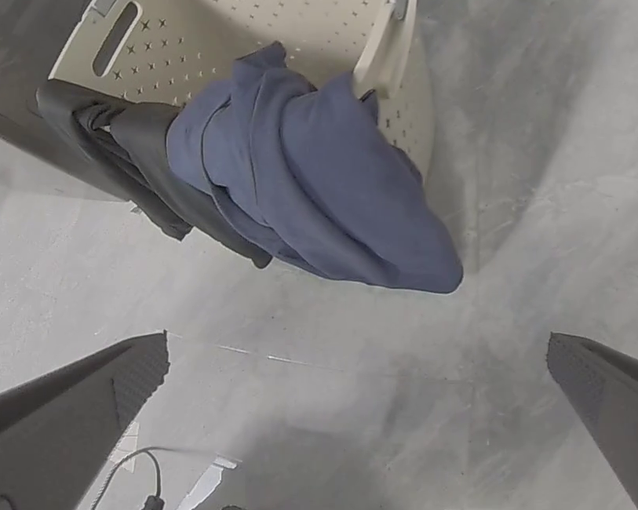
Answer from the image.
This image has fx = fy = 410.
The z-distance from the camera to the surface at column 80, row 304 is 30.2 inches.
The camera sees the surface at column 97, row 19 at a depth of 15.8 inches.
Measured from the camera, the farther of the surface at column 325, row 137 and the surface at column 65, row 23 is the surface at column 65, row 23.
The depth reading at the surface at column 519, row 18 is 21.7 inches.
